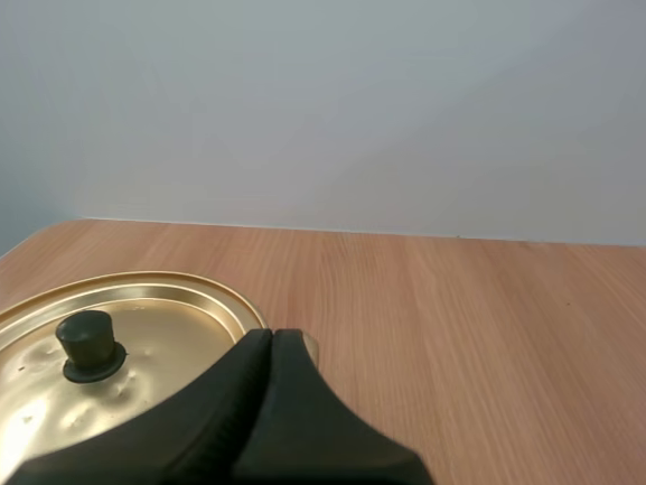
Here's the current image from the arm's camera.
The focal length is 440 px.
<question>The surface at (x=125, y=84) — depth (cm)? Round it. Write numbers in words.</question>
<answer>Forty-four centimetres</answer>
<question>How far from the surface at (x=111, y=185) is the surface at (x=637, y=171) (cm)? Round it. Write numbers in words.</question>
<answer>Fifty-seven centimetres</answer>
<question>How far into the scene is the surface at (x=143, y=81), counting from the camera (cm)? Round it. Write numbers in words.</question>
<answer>Forty-four centimetres</answer>
